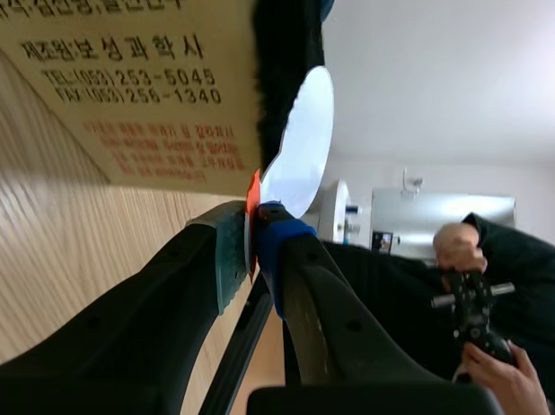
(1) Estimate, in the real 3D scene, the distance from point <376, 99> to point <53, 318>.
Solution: 177.8 cm
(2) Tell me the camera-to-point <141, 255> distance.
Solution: 23.4 cm
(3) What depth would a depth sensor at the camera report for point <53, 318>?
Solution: 17.2 cm
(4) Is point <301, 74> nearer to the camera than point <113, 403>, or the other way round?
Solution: point <113, 403>
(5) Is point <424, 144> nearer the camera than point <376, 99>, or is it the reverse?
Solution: point <376, 99>
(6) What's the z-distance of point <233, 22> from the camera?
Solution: 10.5 cm
